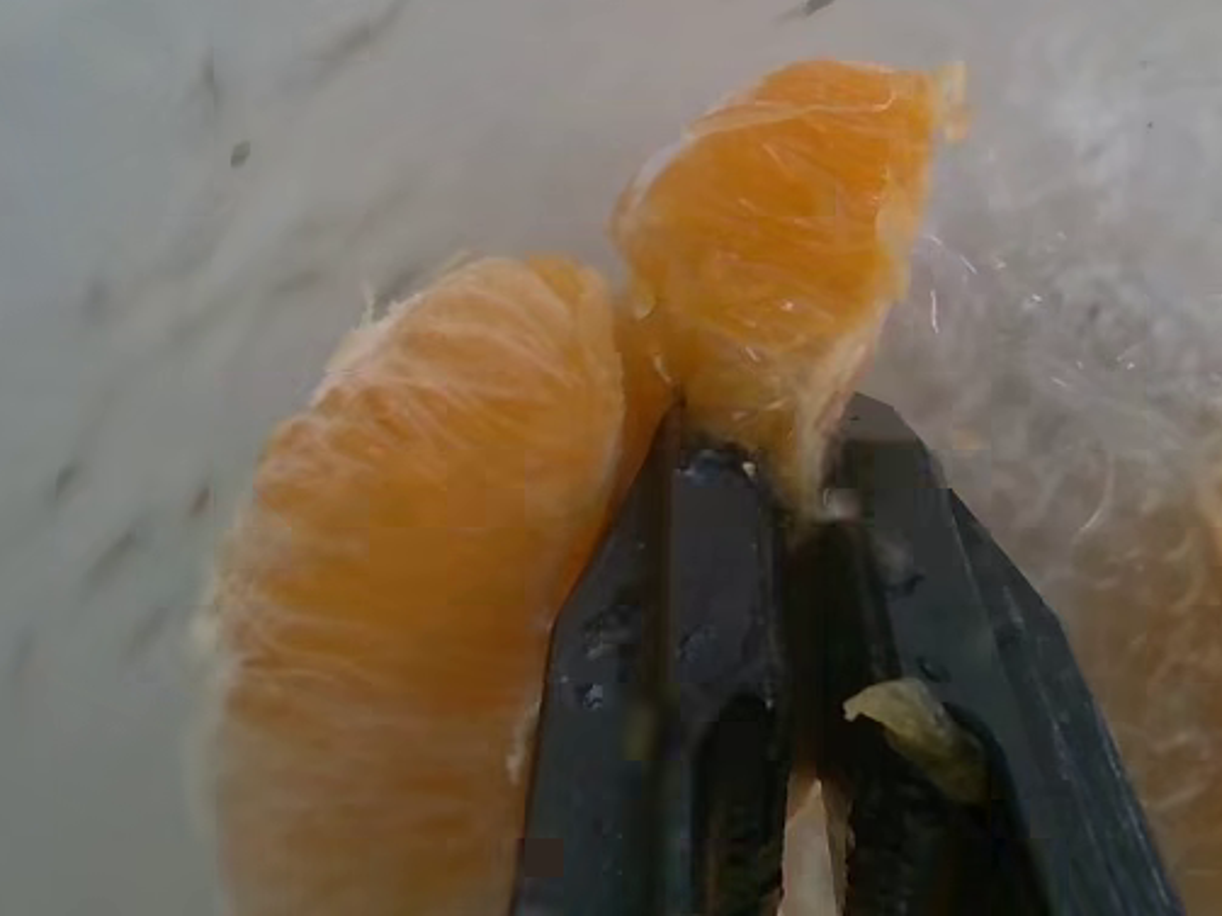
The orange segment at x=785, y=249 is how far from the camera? Approximately 3.2 in.
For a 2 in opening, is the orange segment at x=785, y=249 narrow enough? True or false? true
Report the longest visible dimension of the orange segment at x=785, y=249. Around 1.4 in, longest side.
